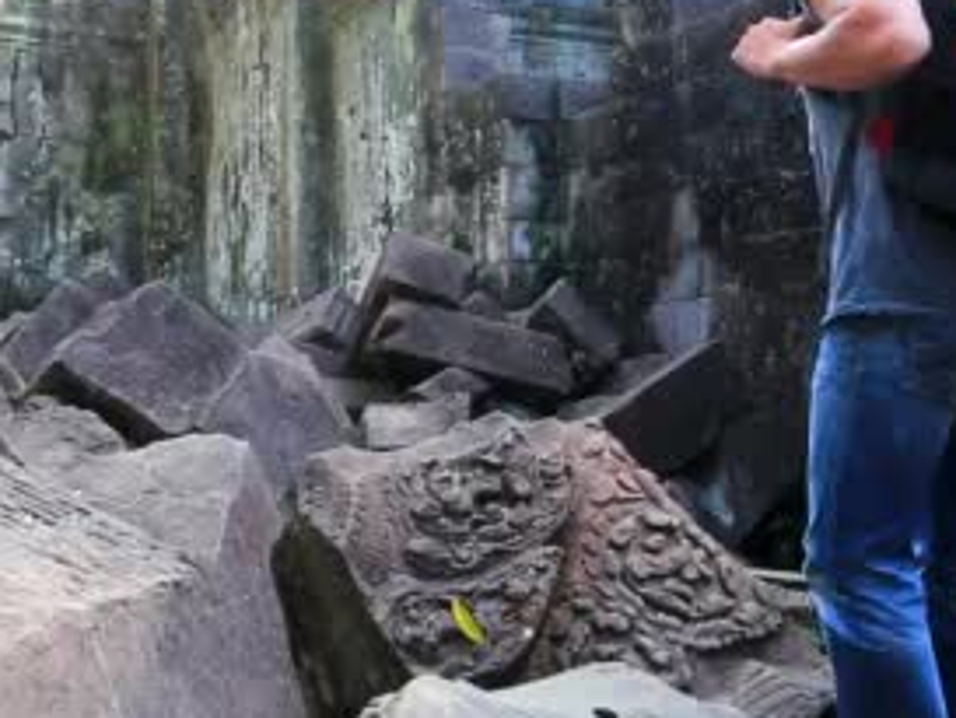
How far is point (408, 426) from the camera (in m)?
4.90
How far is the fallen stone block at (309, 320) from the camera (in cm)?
611.3
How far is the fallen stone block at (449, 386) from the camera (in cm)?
532.0
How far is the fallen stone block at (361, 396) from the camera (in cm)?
575.0
